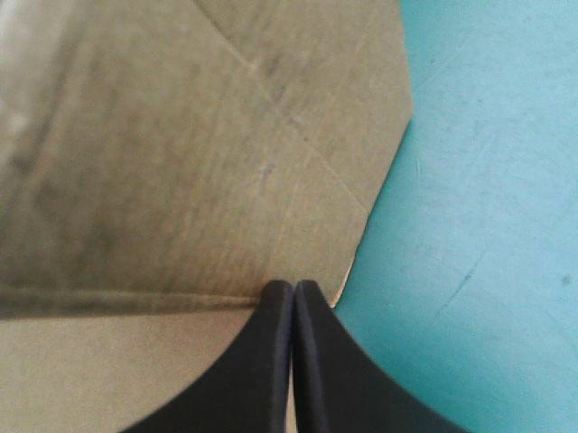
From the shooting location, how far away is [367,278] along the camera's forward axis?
0.21m

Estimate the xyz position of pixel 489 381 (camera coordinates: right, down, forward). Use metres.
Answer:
(0.082, 0.076, 0.184)

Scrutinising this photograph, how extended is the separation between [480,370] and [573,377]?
0.111ft

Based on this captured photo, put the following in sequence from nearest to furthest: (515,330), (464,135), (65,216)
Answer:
(65,216)
(515,330)
(464,135)

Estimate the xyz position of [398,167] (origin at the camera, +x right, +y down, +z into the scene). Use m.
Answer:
(0.054, -0.014, 0.216)

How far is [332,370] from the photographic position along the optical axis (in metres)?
0.08

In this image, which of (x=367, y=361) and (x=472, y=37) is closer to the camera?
(x=367, y=361)

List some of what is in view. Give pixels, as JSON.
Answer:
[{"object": "board", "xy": [181, 162]}]

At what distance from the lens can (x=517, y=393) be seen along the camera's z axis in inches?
7.09

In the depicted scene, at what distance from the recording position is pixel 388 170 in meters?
0.22

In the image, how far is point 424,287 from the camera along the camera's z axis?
0.654 feet

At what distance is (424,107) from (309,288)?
0.14 meters

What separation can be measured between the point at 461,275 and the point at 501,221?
3.0 cm

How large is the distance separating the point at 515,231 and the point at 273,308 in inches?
5.52

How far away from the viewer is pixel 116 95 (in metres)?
0.06

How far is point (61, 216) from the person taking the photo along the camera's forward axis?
0.210 feet

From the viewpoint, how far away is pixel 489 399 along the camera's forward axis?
0.18 metres

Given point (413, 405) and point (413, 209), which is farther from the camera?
point (413, 209)
